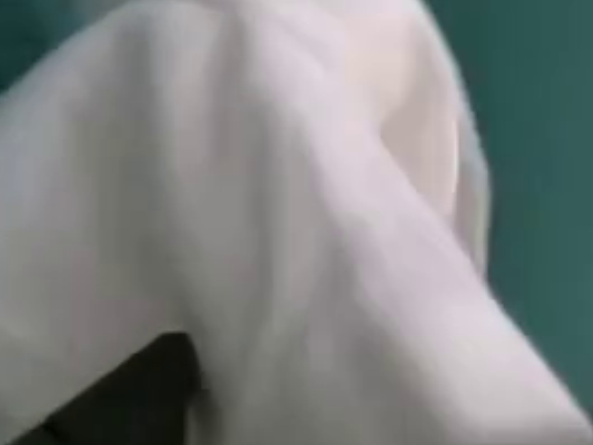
Quick one: depth of the spot at pixel (142, 106)?
Answer: 4.0 inches.
Say the depth of the white cloth at (260, 238).
Answer: 3.5 inches.
Compute the depth of the spot at pixel (412, 141) in camera coordinates.
Answer: 4.8 inches.
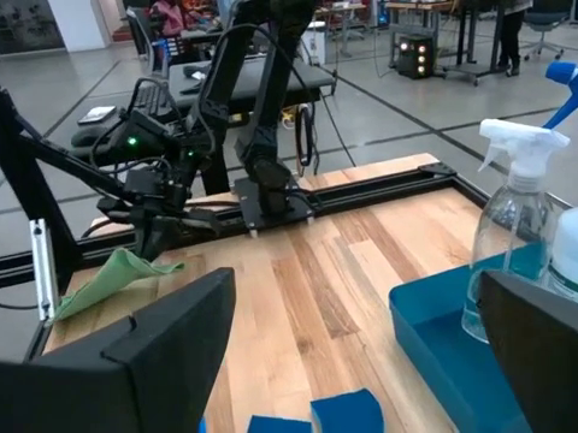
Quick one: depth of the cloth at (117, 279)?
Answer: 23.5 inches.
Say the depth of the spot at pixel (450, 280).
Answer: 18.7 inches.
Compute the depth of the spot at pixel (396, 43) in camera coordinates.
Answer: 203.4 inches.
